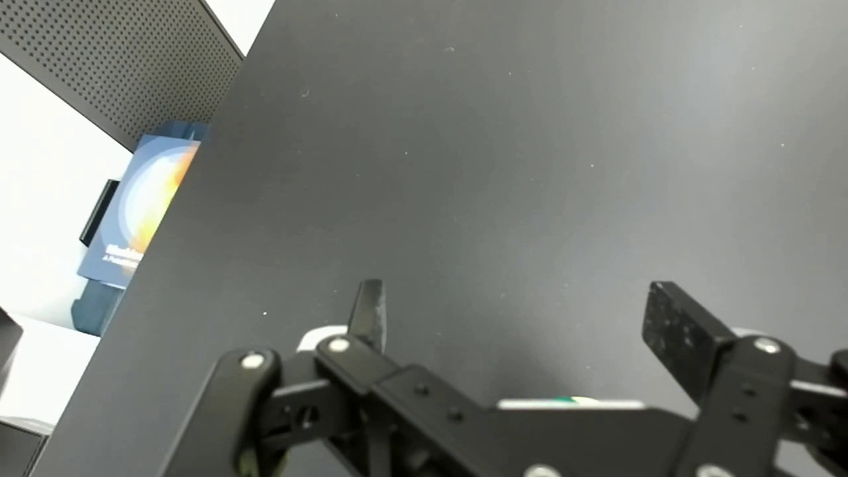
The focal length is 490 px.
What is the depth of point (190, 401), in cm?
35.9
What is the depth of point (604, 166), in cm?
36.9
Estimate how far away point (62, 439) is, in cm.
36.6
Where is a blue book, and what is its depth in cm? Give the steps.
Pixel: (163, 156)
Opposite edges: (100, 281), (172, 138)
Apparent span = sqrt((172 - 100)^2 + (281 - 138)^2) = 160 px
Actual span: about 24.2 cm
Depth = focal length * actual span / apparent span = 490 * 24.2 / 160 = 74.1 cm
